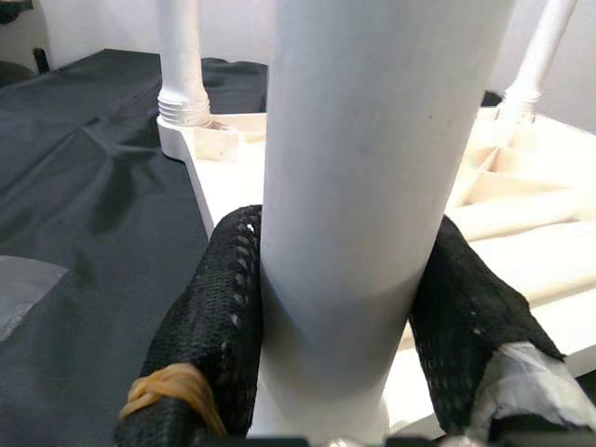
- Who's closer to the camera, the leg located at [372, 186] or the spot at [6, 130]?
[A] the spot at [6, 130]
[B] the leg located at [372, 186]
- [B] the leg located at [372, 186]
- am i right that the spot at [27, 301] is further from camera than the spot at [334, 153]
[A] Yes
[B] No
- [A] Yes
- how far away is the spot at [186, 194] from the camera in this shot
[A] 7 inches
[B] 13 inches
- [B] 13 inches
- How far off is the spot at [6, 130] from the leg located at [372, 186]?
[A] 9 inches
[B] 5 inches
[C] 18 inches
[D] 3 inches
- [C] 18 inches
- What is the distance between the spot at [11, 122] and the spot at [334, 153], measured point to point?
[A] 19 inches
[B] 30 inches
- [A] 19 inches
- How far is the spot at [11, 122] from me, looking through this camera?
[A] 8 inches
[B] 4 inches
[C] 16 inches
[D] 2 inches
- [C] 16 inches
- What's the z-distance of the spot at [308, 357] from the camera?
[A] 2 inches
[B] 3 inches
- [B] 3 inches
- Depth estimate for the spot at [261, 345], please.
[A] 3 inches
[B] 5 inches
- [A] 3 inches
